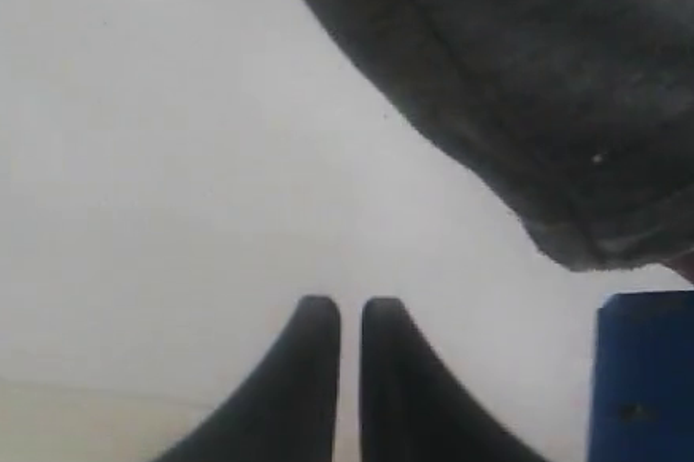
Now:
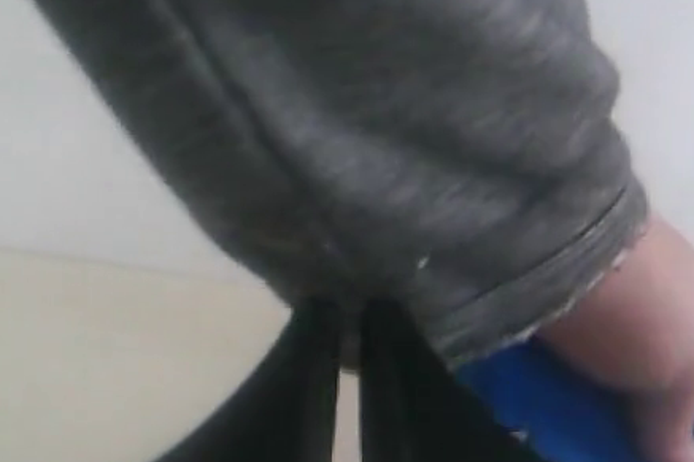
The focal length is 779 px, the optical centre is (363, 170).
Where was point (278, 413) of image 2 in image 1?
on the gripper
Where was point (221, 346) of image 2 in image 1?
out of view
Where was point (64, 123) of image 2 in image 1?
[57, 253]
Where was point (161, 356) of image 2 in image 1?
out of view
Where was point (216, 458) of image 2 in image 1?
on the gripper
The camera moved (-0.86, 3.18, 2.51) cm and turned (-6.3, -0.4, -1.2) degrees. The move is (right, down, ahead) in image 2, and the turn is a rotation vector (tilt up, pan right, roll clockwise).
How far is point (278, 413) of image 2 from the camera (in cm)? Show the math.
In image 1: it moves with the camera, so can't triangulate
Depth ≈ 8.0 cm
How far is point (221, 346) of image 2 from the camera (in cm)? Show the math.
In image 1: out of view, so can't triangulate
Depth ≈ 61.6 cm
